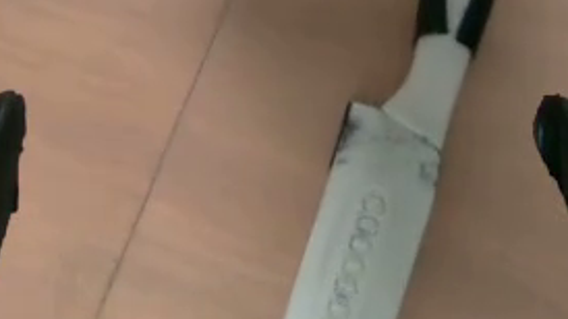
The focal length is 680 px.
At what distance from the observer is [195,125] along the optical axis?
288 millimetres

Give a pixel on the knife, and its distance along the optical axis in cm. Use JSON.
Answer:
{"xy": [359, 293], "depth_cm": 25.9}

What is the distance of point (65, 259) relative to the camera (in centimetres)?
27.7

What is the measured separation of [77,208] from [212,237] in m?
0.059

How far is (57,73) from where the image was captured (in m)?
0.295

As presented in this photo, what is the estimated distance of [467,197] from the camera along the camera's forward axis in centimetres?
27.8

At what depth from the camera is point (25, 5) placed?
30.3 centimetres

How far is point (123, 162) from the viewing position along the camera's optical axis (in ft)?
0.935

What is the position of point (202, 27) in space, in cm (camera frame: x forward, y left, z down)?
(29.8, 3.7, -5.9)

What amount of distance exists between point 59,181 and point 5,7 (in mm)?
89

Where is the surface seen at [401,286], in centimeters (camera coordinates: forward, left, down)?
(25.8, -4.2, 4.7)

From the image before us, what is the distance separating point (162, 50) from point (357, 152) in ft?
0.318

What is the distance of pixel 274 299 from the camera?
27.2 cm

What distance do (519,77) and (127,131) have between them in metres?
0.166

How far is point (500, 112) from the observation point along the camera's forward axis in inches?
11.22
